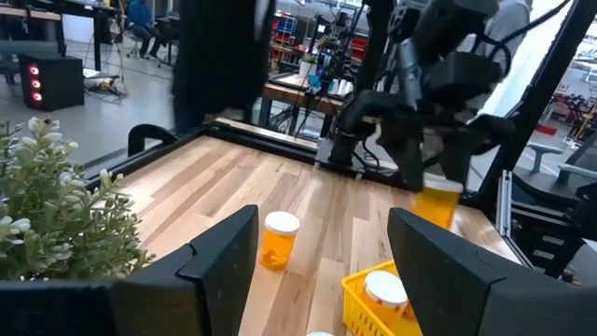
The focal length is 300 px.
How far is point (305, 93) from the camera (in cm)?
165.1
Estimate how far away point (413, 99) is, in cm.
33.7
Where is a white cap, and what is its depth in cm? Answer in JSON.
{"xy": [283, 223], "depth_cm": 38.1}
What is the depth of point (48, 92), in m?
2.898
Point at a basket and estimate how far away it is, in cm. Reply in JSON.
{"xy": [361, 317], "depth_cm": 31.0}
